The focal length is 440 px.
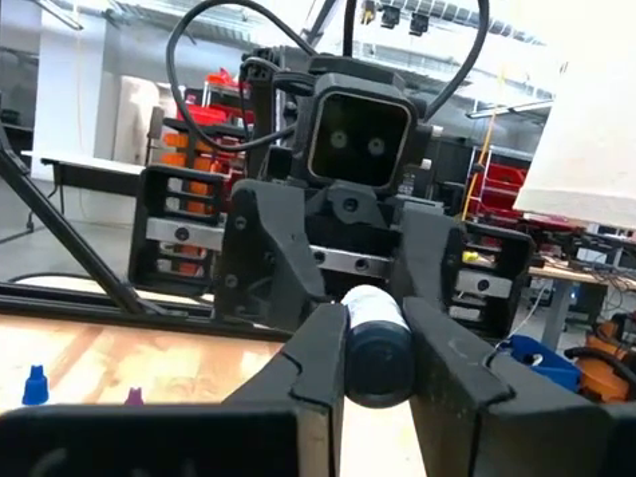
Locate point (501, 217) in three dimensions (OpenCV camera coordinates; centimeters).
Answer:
(167.3, -18.8, 386.7)

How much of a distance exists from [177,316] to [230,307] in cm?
50.6

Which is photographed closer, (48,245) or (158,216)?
(158,216)

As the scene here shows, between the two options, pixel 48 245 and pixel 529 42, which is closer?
pixel 48 245

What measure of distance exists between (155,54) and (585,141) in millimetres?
5146

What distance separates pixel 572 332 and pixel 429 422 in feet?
12.853

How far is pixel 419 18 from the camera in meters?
4.297

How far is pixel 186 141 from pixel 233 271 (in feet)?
8.241

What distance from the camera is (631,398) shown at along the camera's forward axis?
236.9 cm

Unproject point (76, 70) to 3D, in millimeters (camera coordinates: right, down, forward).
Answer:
(-2445, -1705, 4411)

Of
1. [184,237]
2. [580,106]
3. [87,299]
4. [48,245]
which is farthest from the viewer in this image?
[48,245]

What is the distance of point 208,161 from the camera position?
96.19 inches

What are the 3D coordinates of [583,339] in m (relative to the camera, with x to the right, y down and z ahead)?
(2.080, 0.794, 3.284)

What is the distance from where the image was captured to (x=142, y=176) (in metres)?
0.192

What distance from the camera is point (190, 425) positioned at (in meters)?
0.035

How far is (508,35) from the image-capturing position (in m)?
4.285

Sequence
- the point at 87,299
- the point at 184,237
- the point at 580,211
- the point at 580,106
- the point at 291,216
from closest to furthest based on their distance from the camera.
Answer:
the point at 291,216 → the point at 184,237 → the point at 580,211 → the point at 580,106 → the point at 87,299

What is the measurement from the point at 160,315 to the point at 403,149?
53.9cm

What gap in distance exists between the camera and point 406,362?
8.6 centimetres

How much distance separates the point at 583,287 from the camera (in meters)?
3.435

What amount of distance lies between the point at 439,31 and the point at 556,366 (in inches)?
141.51

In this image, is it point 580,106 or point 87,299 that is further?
point 87,299

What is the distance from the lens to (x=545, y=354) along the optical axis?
2.656 m
